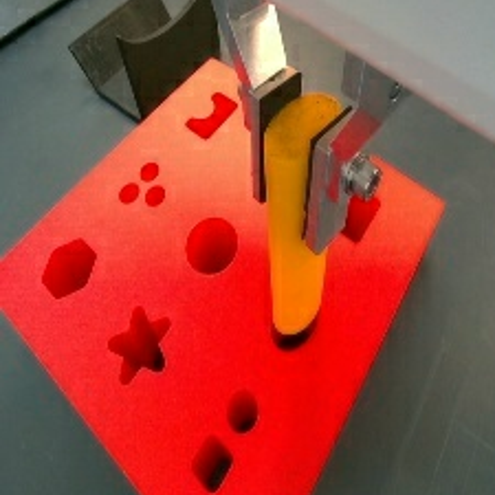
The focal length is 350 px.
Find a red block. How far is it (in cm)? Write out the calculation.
Position in the image: (163, 346)
Edge pixels: (48, 213), (353, 398)
Size in the image = √((353 - 48)² + (398 - 213)²) = 357 px
Actual size ≈ 22.9 cm
Distance = focal length · actual size / size in the image = 350 · 22.9 / 357 = 22.5 cm
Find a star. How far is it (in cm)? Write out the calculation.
Position in the image: (139, 346)
Edge pixels: (114, 352), (165, 333)
Size in the image = √((165 - 114)² + (352 - 333)²) = 54 px
Actual size ≈ 3.2 cm
Distance = focal length · actual size / size in the image = 350 · 3.2 / 54 = 20.7 cm
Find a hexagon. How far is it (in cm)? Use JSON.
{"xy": [69, 267], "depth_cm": 24.3}
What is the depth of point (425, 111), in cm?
35.9
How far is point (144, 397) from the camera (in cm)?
19.2
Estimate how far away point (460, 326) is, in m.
0.26
